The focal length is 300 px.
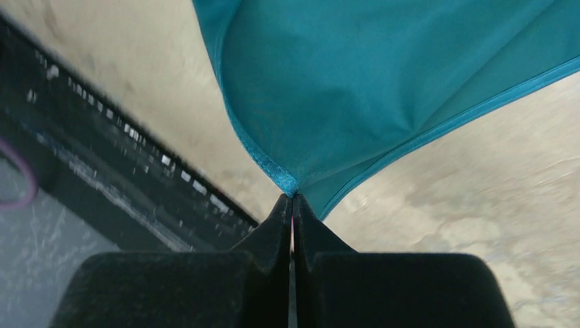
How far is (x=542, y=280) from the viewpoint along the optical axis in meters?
0.235

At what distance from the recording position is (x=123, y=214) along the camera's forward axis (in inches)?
10.50

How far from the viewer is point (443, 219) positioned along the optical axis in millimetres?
229

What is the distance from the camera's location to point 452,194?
221 mm

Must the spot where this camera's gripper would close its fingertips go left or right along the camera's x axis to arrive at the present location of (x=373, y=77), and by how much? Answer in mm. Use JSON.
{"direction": "right", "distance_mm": 54}

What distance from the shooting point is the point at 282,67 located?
0.210 metres

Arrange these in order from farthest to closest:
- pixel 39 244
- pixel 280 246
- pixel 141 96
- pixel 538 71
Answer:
pixel 39 244 > pixel 141 96 > pixel 538 71 > pixel 280 246

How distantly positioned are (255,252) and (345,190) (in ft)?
0.532

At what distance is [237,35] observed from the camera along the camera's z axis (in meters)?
0.206

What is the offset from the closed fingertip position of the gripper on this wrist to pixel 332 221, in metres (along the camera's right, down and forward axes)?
(0.032, 0.028, 0.095)

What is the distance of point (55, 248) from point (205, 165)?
0.627ft

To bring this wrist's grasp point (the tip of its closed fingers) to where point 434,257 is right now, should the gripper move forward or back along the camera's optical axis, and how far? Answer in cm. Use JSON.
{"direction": "back", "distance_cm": 11.6}

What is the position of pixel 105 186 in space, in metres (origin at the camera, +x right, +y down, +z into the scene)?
(-0.168, 0.015, 0.260)

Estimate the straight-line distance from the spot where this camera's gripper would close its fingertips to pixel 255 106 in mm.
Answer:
99

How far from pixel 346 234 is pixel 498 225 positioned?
116 millimetres

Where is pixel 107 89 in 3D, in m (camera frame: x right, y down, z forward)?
(-0.150, -0.063, 0.234)

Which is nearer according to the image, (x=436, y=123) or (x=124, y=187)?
(x=436, y=123)

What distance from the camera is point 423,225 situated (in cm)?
23.3

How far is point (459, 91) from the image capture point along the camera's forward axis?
194 mm

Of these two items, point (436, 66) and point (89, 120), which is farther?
point (89, 120)

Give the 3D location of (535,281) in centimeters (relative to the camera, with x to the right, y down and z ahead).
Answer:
(19.3, 9.0, 23.6)

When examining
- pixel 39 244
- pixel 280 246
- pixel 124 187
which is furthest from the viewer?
pixel 39 244

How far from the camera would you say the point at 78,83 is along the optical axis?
235mm

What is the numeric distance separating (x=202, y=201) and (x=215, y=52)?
0.399ft

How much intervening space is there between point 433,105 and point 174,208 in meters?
0.222

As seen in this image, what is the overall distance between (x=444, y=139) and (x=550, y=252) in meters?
0.126

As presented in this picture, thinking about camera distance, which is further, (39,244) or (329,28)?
(39,244)
